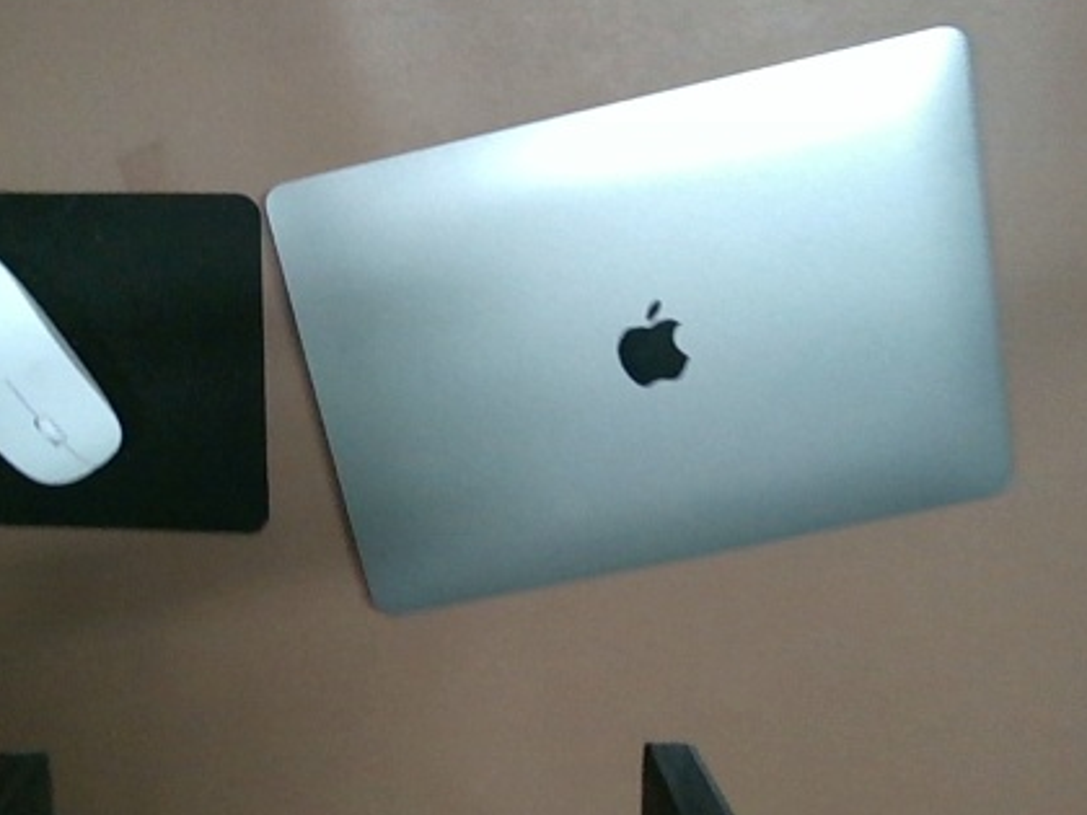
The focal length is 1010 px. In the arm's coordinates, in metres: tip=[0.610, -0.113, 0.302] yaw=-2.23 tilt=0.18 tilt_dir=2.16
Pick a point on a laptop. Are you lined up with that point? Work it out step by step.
Laptop: at (663, 327)
Going straight down, the gripper lands at: (430, 360)
Error right in the picture ≈ 0.104 m
Error up in the picture ≈ 0.015 m
Picture right, in the arm's axes = (cos(yaw), sin(yaw)) = (cos(-2.23), sin(-2.23)) = (-0.612, -0.790)
Picture up, in the arm's axes = (-sin(yaw), cos(yaw)) = (0.790, -0.612)
Move = error right × picture right + error up × picture up = 0.104 × (-0.612, -0.790) + 0.015 × (0.790, -0.612) = (-0.052, -0.091) m
Target = tip + move = (0.610, -0.113) + (-0.052, -0.091) = (0.558, -0.204) m
Length of the move = √((-0.052)² + (-0.091)²) = 0.105 m
Lined up (within 0.02 m)? 0.105 ≥ 0.02, so no
